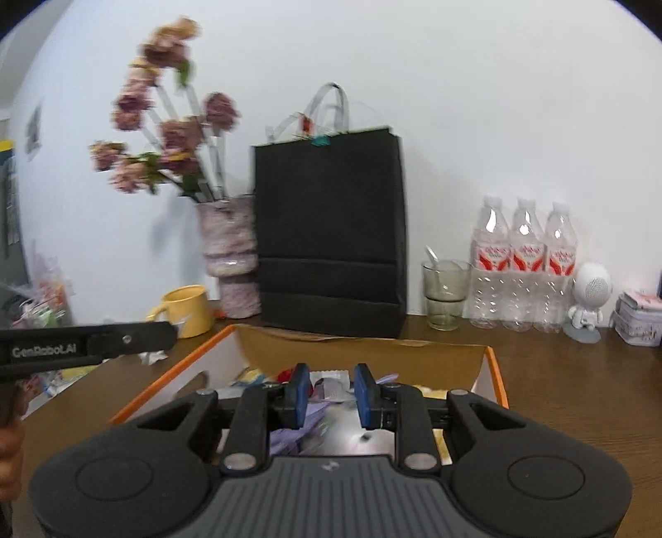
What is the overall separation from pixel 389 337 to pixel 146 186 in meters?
0.53

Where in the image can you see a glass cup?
(445, 289)

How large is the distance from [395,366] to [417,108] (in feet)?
1.41

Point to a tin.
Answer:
(639, 318)

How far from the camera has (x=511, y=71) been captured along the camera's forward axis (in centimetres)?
35.7

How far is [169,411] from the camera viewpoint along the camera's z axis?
0.07 metres

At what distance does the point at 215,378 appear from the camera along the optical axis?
365mm

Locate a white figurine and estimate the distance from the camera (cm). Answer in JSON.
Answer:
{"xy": [589, 298], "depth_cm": 38.6}

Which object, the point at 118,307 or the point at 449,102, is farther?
the point at 118,307

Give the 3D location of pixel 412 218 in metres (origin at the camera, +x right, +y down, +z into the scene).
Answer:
(0.143, -0.142, 0.530)

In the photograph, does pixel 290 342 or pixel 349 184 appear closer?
pixel 290 342

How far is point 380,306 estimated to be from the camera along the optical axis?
0.48 m

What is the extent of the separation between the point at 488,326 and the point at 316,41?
2.094 feet

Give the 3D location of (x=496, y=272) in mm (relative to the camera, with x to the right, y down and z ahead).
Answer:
(268, -41, 453)

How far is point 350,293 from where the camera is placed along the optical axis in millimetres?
491

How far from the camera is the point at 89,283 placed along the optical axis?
3.517ft

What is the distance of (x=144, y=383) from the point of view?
0.40m

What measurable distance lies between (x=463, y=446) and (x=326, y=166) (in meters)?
0.45

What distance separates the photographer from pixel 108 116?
70.1cm

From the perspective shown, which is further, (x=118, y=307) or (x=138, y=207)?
(x=118, y=307)
